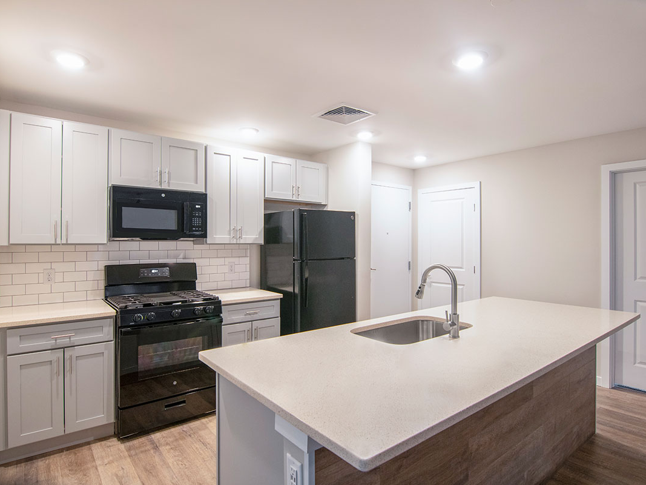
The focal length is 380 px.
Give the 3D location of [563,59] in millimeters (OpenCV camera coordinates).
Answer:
(1305, -990, 2056)

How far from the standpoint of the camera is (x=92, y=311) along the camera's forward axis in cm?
253

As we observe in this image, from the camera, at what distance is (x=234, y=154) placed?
3452mm

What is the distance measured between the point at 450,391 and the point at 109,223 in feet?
8.72

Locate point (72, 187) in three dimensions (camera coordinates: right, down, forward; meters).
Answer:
(-1.79, -0.39, 2.66)

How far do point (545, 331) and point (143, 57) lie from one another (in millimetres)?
2611

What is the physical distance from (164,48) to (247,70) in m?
0.46

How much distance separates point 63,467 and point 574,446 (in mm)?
3205

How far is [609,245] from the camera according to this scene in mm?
3488

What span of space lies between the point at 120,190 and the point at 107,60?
1.02 metres

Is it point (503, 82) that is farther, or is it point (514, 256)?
point (514, 256)

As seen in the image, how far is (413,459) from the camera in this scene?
1.37 metres

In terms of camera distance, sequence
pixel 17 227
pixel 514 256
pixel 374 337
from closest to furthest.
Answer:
pixel 374 337 → pixel 17 227 → pixel 514 256

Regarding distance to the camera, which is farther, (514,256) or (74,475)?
(514,256)

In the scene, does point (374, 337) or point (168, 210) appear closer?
point (374, 337)

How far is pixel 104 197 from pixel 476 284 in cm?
396

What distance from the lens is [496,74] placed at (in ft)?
7.36

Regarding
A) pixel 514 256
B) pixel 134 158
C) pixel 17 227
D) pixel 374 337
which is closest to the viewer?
pixel 374 337

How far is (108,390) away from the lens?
2.55m

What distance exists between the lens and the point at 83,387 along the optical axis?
2.47 metres

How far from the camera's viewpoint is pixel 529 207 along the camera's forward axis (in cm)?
406

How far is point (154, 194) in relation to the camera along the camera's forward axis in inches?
118

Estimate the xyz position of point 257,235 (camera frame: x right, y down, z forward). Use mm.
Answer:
(-642, -68, 3662)
